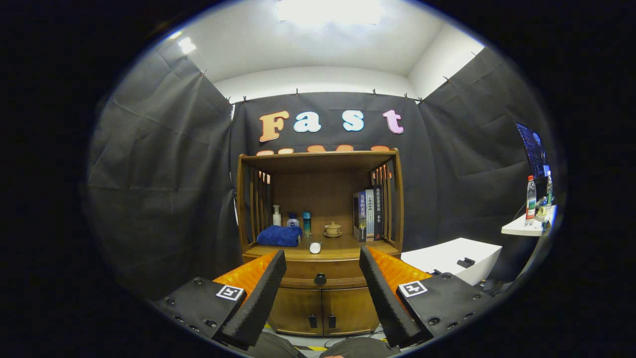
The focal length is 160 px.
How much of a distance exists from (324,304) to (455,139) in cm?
174.8

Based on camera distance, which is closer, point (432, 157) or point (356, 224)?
point (356, 224)

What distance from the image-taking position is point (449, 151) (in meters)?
1.19

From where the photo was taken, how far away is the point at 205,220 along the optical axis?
0.84m

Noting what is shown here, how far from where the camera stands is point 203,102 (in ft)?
2.79

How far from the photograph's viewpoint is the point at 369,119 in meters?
1.38

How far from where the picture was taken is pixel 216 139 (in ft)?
3.50

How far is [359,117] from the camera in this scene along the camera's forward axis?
4.497 feet

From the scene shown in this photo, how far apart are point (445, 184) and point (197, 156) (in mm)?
2088

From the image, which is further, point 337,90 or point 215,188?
point 337,90

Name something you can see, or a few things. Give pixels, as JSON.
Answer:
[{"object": "bright light", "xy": [328, 10]}]

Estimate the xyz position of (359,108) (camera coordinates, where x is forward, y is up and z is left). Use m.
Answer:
(1.388, 0.855, -0.362)

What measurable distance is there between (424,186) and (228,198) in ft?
5.63

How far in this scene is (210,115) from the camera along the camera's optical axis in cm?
97.0

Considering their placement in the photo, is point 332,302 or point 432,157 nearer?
point 332,302

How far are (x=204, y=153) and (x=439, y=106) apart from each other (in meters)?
2.24

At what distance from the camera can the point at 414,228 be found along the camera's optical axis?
127.9cm

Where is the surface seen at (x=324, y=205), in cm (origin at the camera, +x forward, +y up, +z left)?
(89.2, -12.7, -0.9)
